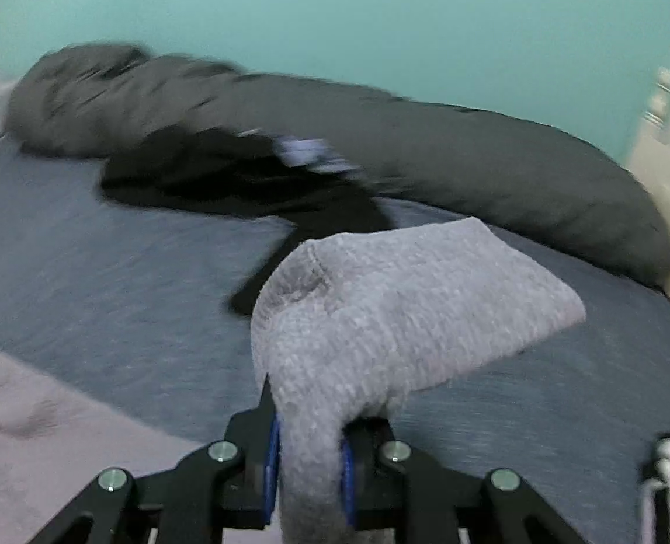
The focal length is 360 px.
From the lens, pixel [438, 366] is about 10 centimetres away.
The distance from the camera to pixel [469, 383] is 39 centimetres.
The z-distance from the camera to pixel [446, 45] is 77 centimetres.
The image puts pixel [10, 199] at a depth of 49 centimetres.
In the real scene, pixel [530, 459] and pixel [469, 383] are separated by 12 centimetres, point to point.
